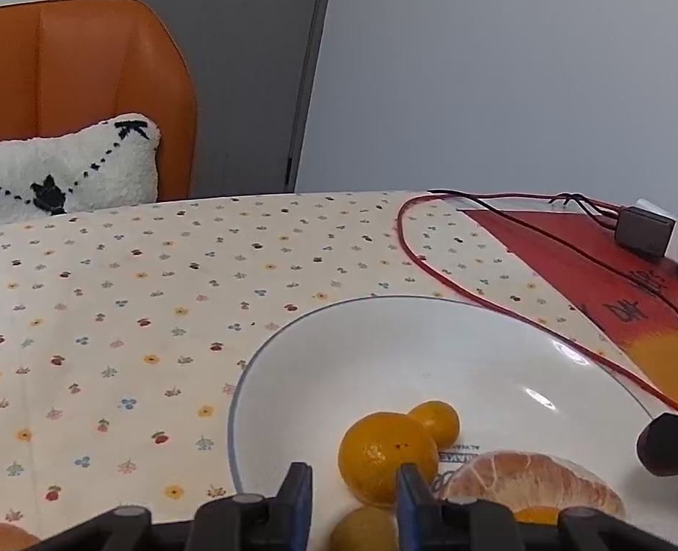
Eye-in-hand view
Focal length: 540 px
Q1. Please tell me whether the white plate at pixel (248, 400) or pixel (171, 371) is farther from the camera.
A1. pixel (171, 371)

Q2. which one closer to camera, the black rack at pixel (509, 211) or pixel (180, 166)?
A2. not in view

